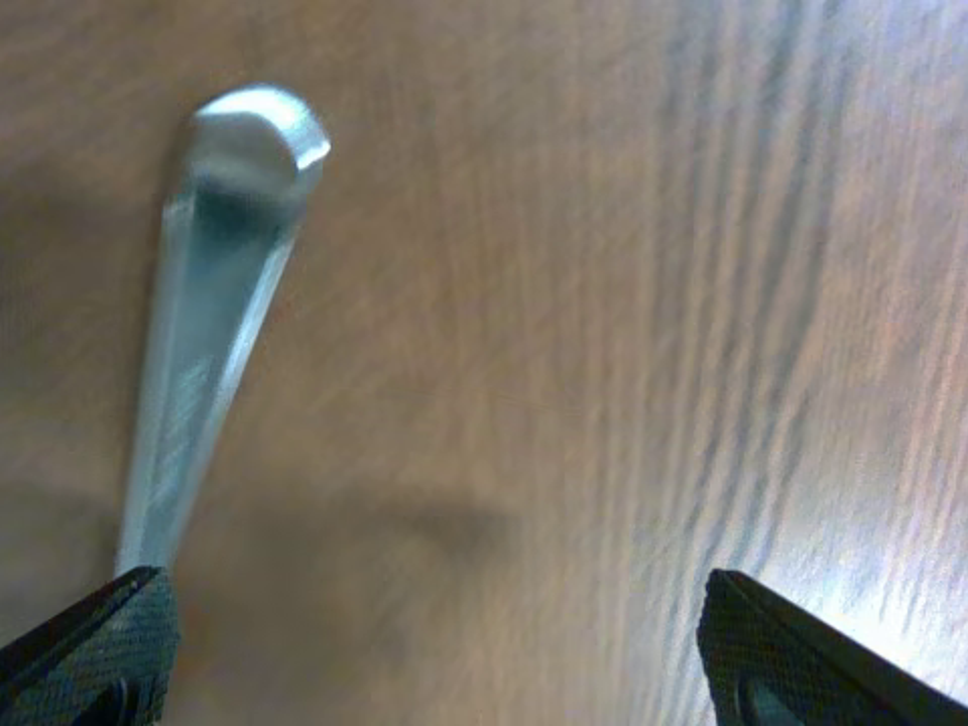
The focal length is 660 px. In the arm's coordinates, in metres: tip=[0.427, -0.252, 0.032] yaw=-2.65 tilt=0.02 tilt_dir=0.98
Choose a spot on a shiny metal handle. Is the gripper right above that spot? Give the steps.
Shiny metal handle: pixel (259, 142)
Where the gripper would land: (432, 463)
Gap right in the picture ≈ -0.027 m
Gap up in the picture ≈ 0.059 m
Picture right, in the arm's axes = (cos(yaw), sin(yaw)) = (cos(-2.65), sin(-2.65)) = (-0.882, -0.472)
Picture up, in the arm's axes = (-sin(yaw), cos(yaw)) = (0.472, -0.882)
Move = gap right * picture right + gap up * picture up = -0.027 * (-0.882, -0.472) + 0.059 * (0.472, -0.882) = (0.052, -0.039) m
New position = tip + move = (0.427, -0.252) + (0.052, -0.039) = (0.479, -0.291) m
Distance to move = sqrt(0.052^2 + (-0.039)^2) = 0.065 m
Lined up (within 0.02 m)? 0.065 >= 0.02, so no
